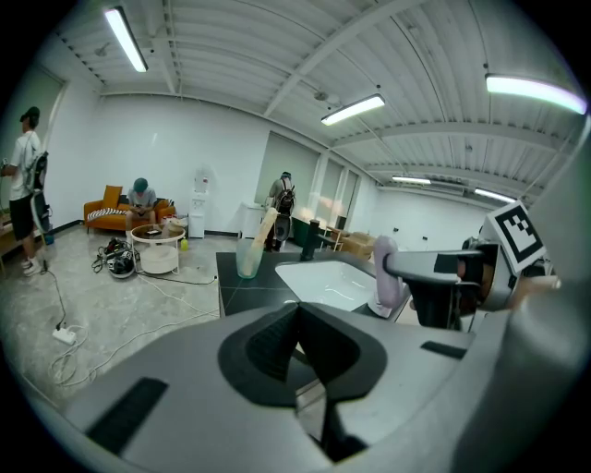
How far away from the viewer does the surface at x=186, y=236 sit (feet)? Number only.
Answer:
6.7
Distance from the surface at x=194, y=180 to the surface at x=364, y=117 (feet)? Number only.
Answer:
10.7
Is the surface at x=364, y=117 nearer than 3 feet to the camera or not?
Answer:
No.
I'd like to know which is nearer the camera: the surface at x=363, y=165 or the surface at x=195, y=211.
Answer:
surface at x=195, y=211
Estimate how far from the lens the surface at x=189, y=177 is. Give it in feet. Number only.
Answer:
6.8
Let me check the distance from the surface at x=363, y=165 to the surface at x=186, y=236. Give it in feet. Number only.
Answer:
16.2
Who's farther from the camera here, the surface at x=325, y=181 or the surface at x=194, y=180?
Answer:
surface at x=325, y=181
